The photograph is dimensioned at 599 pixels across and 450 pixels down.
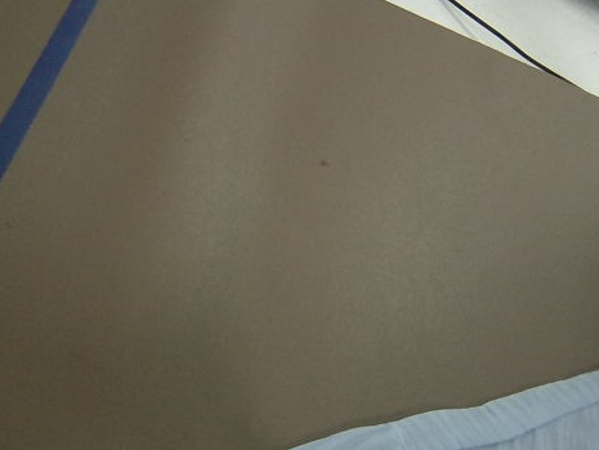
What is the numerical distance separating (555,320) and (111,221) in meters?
0.198

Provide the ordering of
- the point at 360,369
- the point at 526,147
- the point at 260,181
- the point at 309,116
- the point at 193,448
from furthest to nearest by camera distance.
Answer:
1. the point at 526,147
2. the point at 309,116
3. the point at 260,181
4. the point at 360,369
5. the point at 193,448

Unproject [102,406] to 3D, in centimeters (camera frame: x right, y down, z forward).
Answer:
(-6.4, 5.9, 19.2)

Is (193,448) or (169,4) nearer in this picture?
(193,448)

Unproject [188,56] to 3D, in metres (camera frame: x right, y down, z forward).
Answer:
(-0.049, -0.075, 0.267)

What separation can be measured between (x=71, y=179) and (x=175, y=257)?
4.8cm

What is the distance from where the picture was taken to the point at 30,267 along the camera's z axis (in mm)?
203

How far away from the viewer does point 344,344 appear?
0.232 metres

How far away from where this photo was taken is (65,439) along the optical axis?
0.604 feet

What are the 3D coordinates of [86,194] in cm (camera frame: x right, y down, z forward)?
(-7.9, -1.2, 22.2)

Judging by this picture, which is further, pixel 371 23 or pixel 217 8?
pixel 371 23

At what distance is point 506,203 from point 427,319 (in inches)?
3.23

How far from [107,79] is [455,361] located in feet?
0.604

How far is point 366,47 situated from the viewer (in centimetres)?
30.8

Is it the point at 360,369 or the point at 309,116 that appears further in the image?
the point at 309,116

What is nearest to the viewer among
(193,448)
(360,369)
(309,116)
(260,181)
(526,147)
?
(193,448)

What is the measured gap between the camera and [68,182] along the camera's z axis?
222mm

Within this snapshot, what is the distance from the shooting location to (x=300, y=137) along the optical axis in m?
0.268

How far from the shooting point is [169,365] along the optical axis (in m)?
0.205

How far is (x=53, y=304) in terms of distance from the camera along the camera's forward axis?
7.89 inches

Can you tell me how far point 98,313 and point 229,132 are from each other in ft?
0.315

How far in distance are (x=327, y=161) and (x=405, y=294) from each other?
0.067 metres

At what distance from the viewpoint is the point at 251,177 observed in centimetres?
25.0
